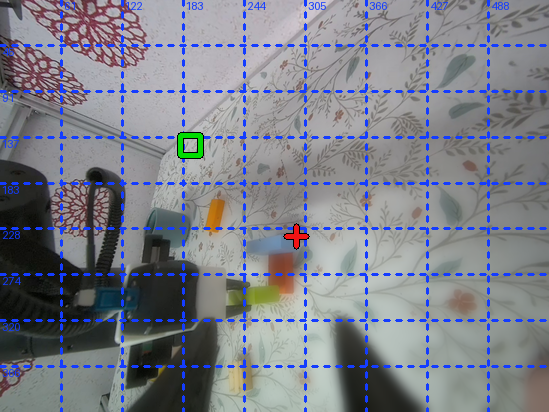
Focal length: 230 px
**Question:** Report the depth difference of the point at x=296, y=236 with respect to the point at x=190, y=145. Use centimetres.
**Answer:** -35.8

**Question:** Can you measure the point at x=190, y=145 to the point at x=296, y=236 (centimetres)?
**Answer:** 48.8

